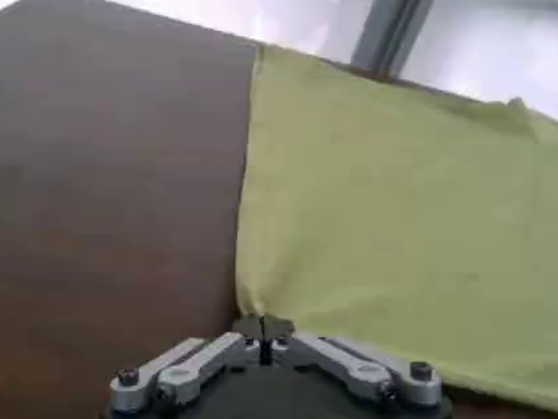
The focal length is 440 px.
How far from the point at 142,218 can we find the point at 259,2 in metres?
0.616

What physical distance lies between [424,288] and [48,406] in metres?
0.236

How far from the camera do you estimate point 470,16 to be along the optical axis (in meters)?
0.827

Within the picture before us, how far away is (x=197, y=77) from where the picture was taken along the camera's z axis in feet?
1.616

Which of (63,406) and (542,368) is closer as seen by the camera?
(63,406)

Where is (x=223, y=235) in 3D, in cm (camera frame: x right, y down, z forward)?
(-3.8, 1.8, 29.8)

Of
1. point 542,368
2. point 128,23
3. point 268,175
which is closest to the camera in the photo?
point 542,368

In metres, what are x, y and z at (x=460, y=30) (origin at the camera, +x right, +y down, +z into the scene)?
(0.327, -0.325, 0.839)

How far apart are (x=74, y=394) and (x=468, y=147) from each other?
481 millimetres

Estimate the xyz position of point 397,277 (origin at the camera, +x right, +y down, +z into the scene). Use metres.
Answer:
(0.080, 0.046, 0.309)

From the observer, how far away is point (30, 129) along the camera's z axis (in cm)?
33.5

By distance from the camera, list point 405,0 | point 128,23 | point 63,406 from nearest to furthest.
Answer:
point 63,406, point 128,23, point 405,0

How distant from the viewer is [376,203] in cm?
37.9

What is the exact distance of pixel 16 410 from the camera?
176 mm

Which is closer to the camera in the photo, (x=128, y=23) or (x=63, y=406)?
(x=63, y=406)

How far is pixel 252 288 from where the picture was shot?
262mm

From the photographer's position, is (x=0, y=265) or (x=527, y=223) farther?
(x=527, y=223)

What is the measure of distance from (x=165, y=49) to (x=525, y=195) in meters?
0.432

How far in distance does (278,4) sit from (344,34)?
0.132 meters

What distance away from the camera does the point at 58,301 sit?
0.224 meters

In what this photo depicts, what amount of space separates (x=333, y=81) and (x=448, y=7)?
38.0cm

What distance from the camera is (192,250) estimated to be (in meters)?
0.280

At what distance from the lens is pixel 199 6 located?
0.776 metres
